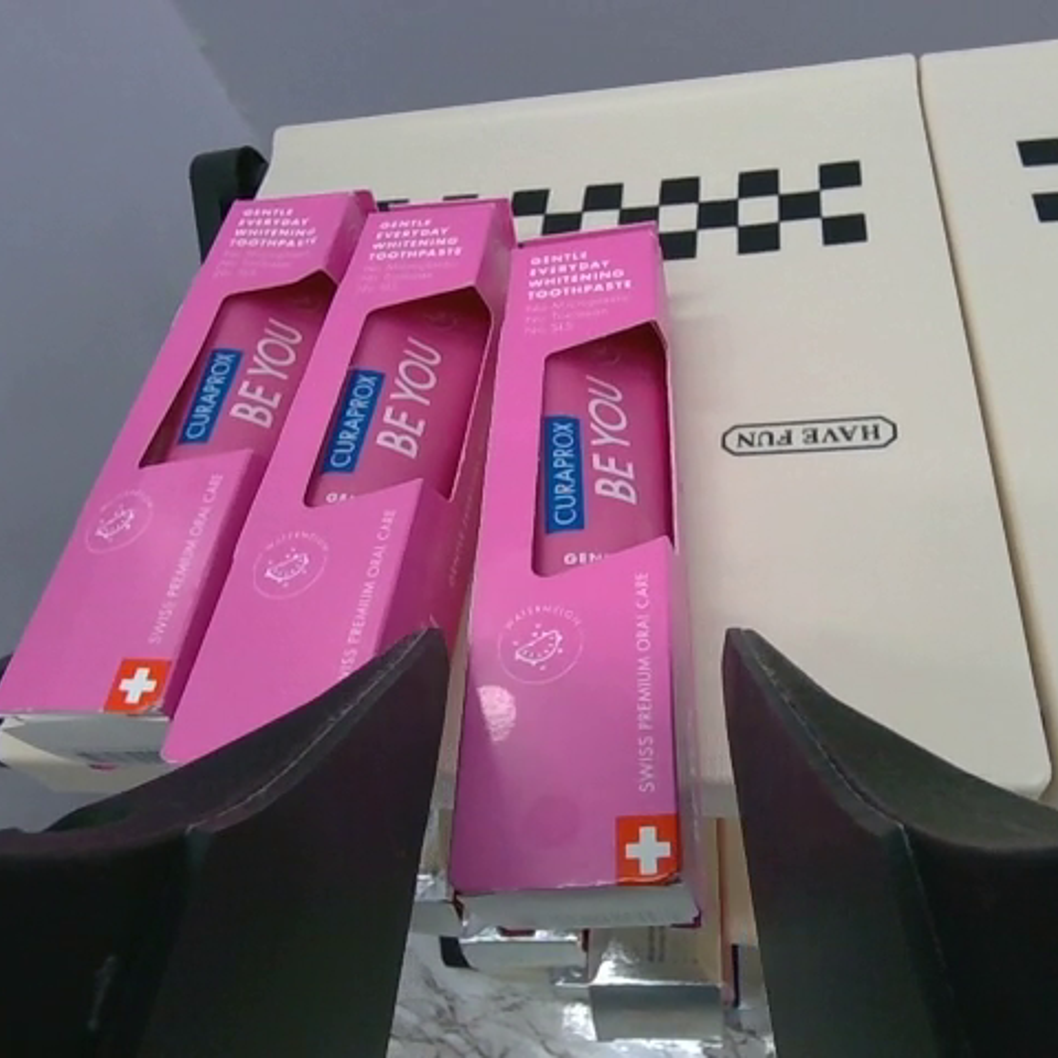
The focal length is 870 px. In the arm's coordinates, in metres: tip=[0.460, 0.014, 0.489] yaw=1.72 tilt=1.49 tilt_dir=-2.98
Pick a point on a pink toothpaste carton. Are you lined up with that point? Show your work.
Pink toothpaste carton: at (104, 655)
Where the gripper would land if it went straight down: (575, 650)
Offset right in the picture ≈ -0.091 m
Offset up in the picture ≈ 0.005 m
Picture right, in the arm's axes = (cos(yaw), sin(yaw)) = (cos(1.72), sin(1.72)) = (-0.149, 0.989)
Picture up, in the arm's axes = (-sin(yaw), cos(yaw)) = (-0.989, -0.149)
Move = offset right * picture right + offset up * picture up = -0.091 * (-0.149, 0.989) + 0.005 * (-0.989, -0.149) = (0.009, -0.091) m
Target = tip + move = (0.460, 0.014) + (0.009, -0.091) = (0.469, -0.077) m
Length of the move = sqrt(0.009^2 + (-0.091)^2) = 0.091 m
Lined up (within 0.02 m)? 0.091 >= 0.02, so no
